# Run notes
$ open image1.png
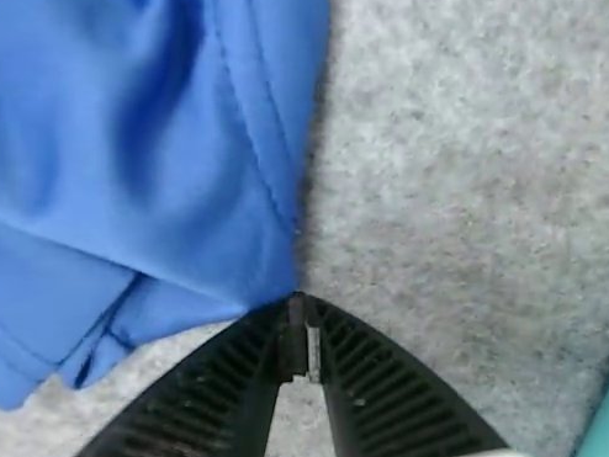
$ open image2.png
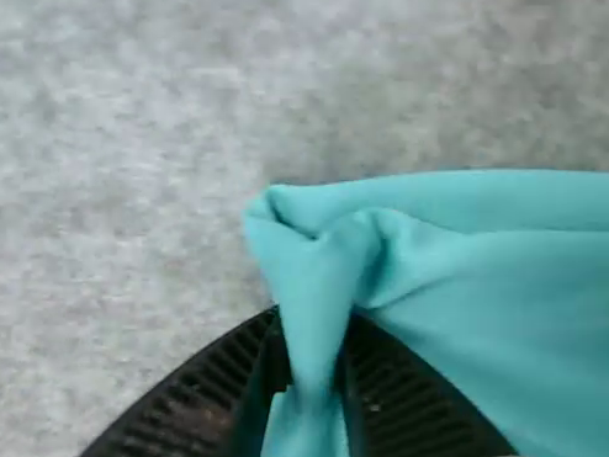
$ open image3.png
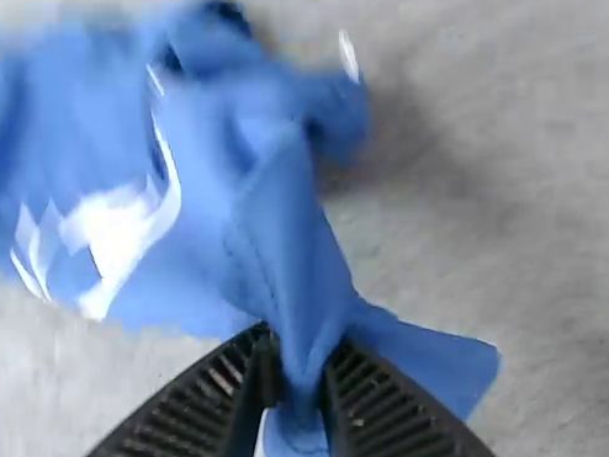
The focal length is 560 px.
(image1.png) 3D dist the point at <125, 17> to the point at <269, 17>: 1 inch
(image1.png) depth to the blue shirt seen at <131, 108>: 3 inches
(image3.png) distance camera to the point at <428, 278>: 11 inches
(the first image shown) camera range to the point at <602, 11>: 4 inches
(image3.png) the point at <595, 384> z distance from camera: 10 inches
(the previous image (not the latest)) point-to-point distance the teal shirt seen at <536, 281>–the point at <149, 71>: 3 inches
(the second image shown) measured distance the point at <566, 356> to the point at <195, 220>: 3 inches
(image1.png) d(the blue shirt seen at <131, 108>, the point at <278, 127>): 1 inch
